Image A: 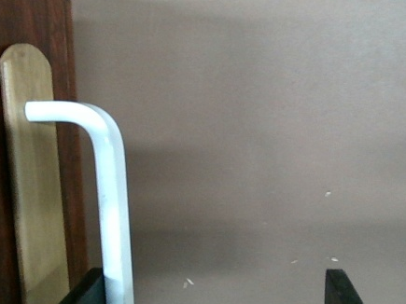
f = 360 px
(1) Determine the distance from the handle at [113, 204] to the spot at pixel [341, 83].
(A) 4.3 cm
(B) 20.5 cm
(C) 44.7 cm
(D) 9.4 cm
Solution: B
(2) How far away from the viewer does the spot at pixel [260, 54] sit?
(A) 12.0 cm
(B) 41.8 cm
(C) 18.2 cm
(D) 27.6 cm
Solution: D
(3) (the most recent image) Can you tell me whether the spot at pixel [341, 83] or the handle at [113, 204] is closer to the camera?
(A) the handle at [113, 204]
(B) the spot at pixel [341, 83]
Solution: A
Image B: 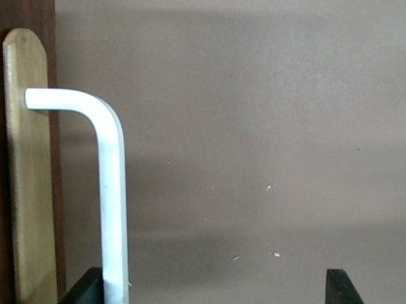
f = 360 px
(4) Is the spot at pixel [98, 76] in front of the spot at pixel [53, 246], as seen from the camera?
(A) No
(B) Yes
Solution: A
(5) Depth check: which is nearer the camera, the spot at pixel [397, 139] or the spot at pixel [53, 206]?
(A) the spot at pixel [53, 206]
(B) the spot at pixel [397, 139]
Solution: A
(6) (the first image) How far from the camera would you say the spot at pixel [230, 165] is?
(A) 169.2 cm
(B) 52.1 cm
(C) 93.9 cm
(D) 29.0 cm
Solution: D
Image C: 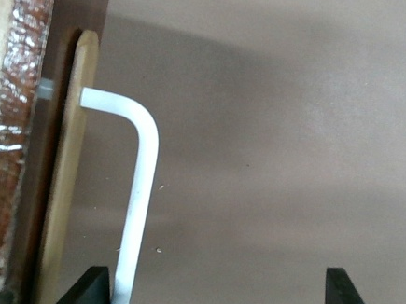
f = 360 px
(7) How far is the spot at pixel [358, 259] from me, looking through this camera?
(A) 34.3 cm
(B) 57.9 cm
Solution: A
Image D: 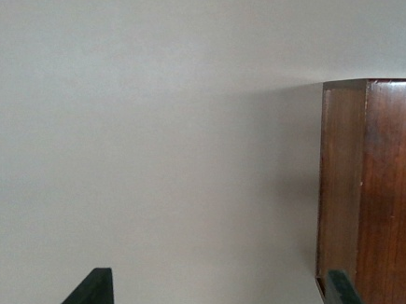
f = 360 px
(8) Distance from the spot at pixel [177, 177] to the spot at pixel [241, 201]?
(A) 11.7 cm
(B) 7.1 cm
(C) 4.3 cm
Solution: A
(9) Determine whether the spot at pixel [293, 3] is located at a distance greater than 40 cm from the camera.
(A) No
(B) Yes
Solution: B
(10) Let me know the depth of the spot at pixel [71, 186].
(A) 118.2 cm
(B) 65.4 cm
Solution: B
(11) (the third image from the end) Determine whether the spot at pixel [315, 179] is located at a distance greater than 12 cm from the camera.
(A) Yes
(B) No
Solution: A
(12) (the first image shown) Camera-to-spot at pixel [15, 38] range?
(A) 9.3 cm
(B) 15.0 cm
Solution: B
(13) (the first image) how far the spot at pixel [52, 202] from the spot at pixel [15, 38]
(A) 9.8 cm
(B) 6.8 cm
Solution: B
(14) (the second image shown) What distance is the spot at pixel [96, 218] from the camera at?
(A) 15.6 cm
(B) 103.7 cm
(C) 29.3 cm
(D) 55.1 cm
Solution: C
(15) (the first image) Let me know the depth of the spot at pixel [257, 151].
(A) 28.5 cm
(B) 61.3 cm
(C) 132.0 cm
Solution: A
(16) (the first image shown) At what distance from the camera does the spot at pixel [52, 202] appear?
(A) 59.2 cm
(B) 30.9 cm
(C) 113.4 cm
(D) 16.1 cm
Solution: D
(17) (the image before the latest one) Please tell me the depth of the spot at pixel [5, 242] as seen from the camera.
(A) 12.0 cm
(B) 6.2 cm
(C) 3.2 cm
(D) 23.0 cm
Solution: A
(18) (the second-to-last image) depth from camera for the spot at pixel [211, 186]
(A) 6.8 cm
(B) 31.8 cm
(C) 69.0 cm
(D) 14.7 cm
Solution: B
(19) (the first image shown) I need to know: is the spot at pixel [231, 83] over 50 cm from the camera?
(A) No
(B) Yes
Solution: A
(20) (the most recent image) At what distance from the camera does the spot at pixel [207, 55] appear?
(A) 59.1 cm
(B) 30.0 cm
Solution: A
